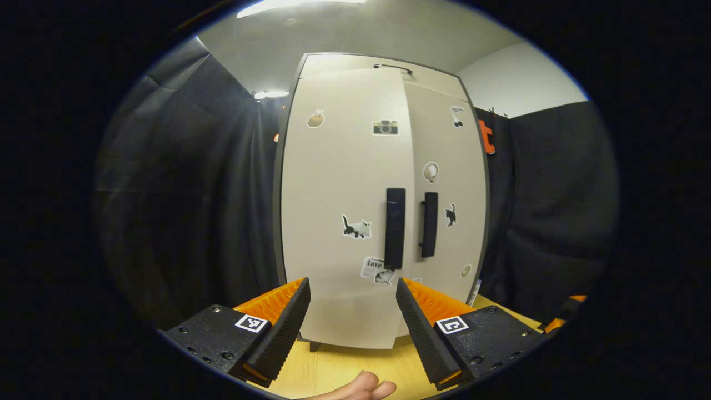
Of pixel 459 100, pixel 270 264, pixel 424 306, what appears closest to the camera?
pixel 424 306

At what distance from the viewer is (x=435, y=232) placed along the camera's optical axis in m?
0.32

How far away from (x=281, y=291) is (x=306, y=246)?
0.731ft

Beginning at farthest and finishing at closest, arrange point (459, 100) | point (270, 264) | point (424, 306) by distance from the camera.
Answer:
point (270, 264) → point (459, 100) → point (424, 306)

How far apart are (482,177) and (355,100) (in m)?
0.39

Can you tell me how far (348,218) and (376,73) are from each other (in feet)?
1.30

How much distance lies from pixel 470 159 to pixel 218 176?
943mm

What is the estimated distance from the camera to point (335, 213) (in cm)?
33.2

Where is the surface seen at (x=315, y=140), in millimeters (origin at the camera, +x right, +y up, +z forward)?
(-80, 141, 330)

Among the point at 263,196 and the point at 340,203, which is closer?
the point at 340,203

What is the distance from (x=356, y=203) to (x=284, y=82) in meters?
1.11

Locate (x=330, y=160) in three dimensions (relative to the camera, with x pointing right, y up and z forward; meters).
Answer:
(-0.048, 0.092, 0.332)

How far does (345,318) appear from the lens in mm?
332

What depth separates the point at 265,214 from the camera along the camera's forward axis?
84.8cm

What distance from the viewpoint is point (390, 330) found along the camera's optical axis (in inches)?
13.36

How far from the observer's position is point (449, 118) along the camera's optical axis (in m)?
0.37

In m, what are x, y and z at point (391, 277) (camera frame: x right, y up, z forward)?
(0.074, -0.174, 0.328)

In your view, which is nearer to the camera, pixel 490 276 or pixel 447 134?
pixel 447 134

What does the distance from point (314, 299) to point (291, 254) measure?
12.9cm

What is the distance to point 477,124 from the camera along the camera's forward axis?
38.4 centimetres

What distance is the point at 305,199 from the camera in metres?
0.33

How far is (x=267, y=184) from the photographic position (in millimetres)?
862

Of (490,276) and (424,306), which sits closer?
(424,306)
